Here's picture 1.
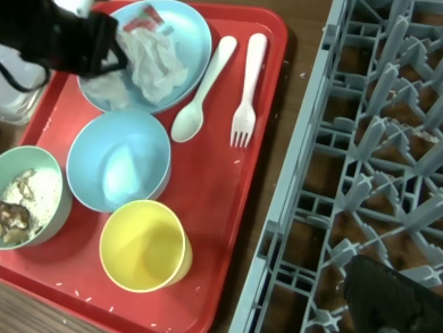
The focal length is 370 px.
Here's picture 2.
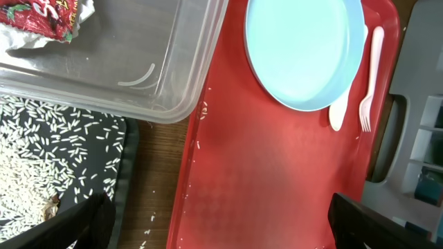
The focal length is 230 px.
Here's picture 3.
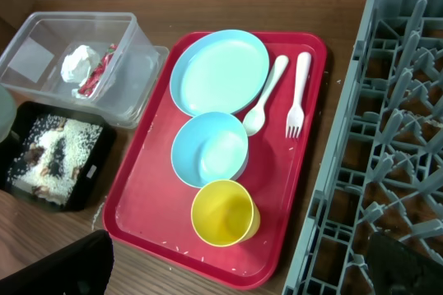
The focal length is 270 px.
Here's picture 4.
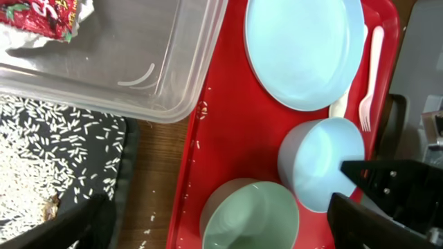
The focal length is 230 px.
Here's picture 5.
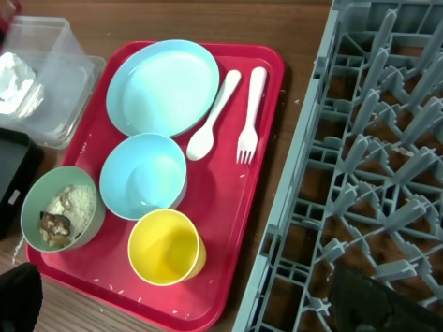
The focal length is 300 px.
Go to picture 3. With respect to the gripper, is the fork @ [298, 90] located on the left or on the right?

Right.

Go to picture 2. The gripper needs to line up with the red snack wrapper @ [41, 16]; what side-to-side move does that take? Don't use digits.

Left thirteen centimetres.

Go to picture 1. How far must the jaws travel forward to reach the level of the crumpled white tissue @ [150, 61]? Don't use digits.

Thirty-eight centimetres.

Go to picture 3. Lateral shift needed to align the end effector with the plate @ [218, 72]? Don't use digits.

Left four centimetres.

